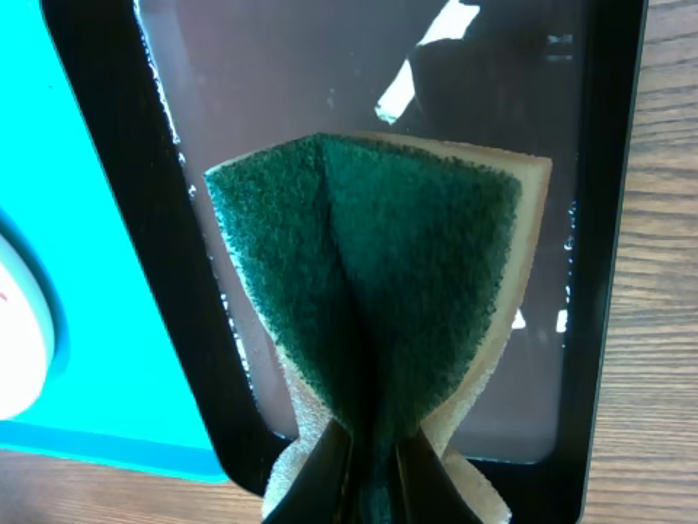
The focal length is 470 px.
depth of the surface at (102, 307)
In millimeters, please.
It's about 287 millimeters away.

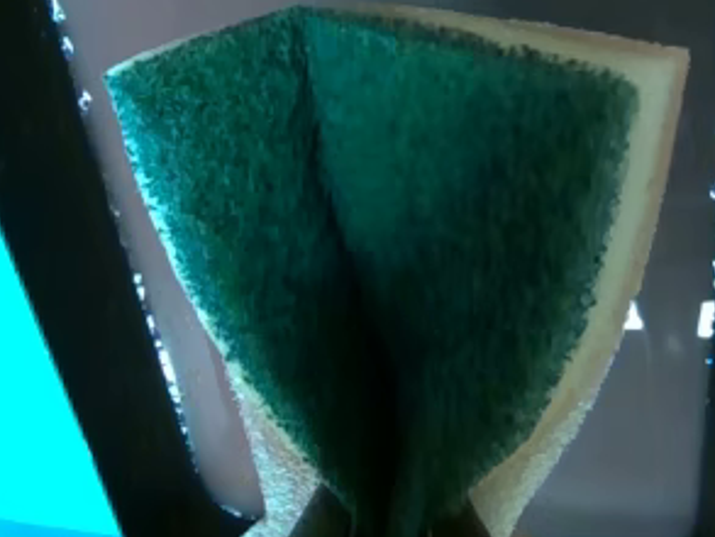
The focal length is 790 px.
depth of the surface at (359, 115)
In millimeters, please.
It's about 84 millimeters away.

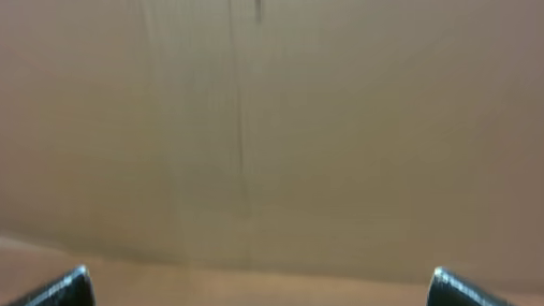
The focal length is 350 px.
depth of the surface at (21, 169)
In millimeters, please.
It's about 819 millimeters away.

